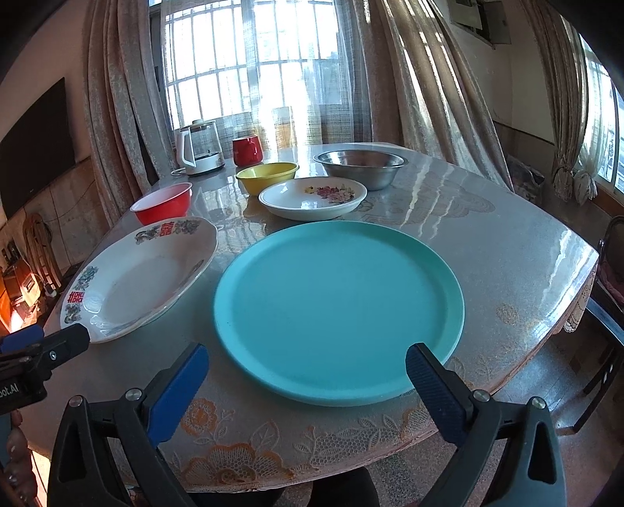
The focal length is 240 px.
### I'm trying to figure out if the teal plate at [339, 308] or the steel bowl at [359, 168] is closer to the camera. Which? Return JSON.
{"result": "teal plate"}

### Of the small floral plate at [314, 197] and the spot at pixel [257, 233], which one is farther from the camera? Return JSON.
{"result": "small floral plate at [314, 197]"}

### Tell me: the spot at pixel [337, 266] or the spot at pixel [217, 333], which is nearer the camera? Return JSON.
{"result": "spot at pixel [217, 333]"}

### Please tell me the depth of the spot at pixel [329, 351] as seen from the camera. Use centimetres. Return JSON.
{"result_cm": 15}

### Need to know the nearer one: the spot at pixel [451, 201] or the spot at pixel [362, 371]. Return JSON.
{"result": "spot at pixel [362, 371]"}

